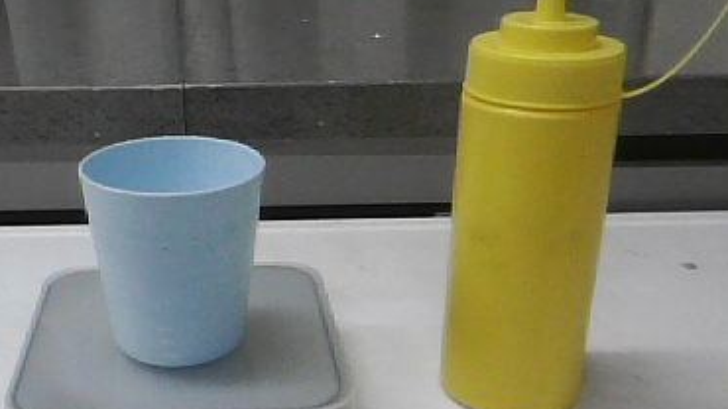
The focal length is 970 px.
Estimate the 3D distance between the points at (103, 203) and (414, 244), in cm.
30.2
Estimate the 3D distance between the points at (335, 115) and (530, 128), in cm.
26.3
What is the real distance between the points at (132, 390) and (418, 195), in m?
0.327
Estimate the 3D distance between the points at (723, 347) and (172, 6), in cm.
88.9
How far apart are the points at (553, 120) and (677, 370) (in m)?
0.168
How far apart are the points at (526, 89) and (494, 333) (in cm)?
10.5
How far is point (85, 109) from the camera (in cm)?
62.8
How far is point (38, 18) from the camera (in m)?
1.224
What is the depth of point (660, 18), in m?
1.236
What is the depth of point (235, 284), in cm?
39.5
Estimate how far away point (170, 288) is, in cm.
38.3
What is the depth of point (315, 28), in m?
1.291
